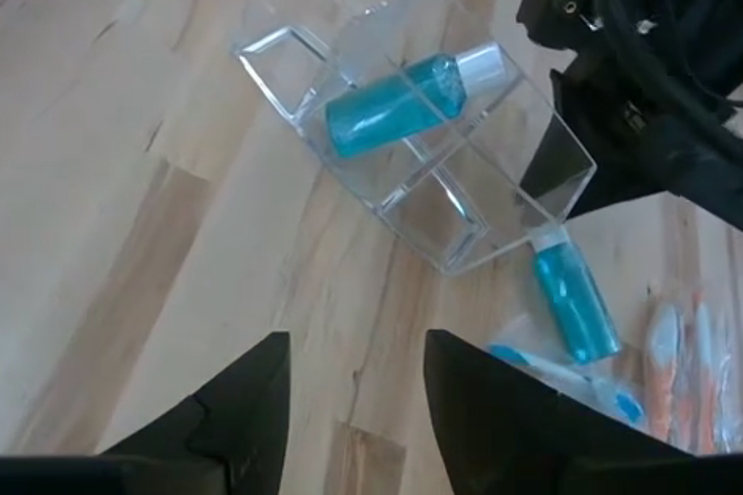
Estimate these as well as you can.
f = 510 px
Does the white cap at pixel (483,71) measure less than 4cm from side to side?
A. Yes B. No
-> A. Yes
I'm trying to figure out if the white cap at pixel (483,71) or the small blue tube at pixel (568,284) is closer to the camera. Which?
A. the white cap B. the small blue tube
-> A. the white cap
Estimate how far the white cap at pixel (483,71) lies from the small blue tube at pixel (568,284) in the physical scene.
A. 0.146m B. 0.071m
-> A. 0.146m
